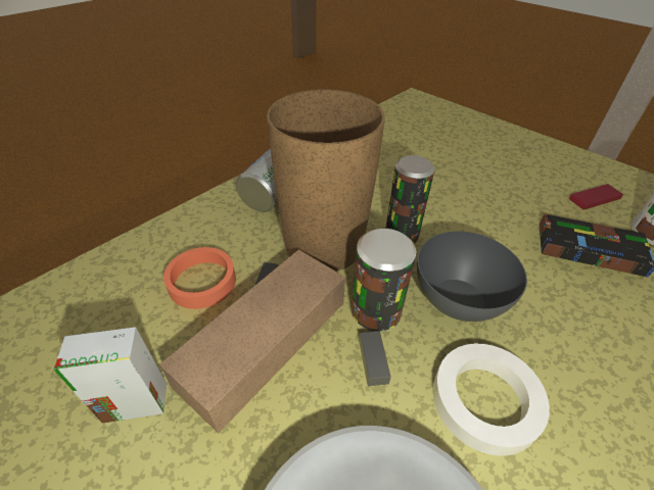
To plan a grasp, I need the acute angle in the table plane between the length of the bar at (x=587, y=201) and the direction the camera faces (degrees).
67
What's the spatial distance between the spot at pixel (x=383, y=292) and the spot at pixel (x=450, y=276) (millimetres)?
159
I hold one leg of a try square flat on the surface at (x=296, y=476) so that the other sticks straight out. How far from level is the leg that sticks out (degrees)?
25
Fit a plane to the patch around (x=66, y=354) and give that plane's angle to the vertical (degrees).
90
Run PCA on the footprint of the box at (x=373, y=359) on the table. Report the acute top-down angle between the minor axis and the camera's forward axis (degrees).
84
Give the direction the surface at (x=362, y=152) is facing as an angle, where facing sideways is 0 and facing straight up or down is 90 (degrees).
1
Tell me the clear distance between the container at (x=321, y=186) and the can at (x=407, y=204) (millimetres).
30
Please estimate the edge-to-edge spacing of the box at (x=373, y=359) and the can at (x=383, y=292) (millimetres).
8
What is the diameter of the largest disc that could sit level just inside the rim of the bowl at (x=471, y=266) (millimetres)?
129
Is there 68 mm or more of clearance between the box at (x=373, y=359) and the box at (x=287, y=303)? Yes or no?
no
